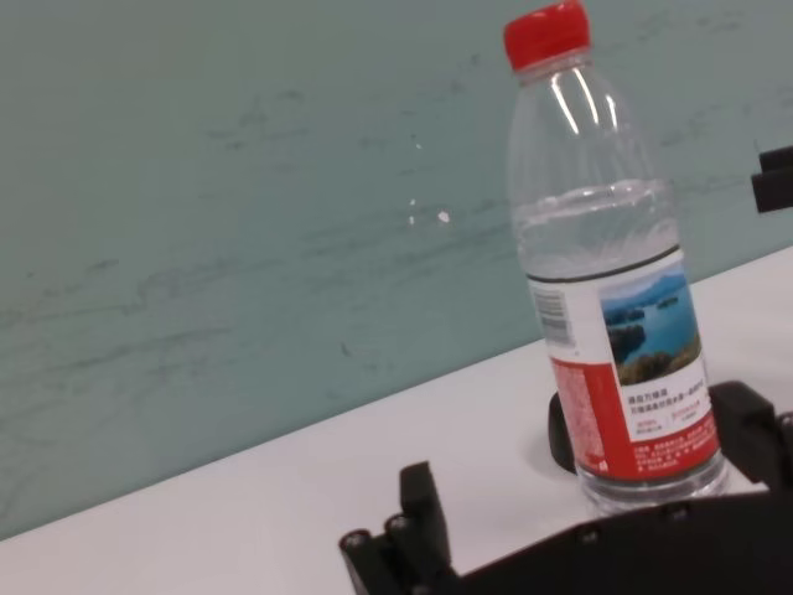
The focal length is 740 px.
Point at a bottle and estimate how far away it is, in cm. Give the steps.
Position in the image: (616, 265)
Edge pixels: (525, 272), (678, 238)
Size in pixels = √((678 − 525)² + (272 − 238)²) = 157 px
True size ≈ 6.0 cm
Distance = focal length × true size / size in pixels = 740 × 6.0 / 157 = 28.3 cm
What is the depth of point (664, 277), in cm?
28.6
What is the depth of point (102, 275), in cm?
51.6
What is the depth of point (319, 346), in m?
0.570
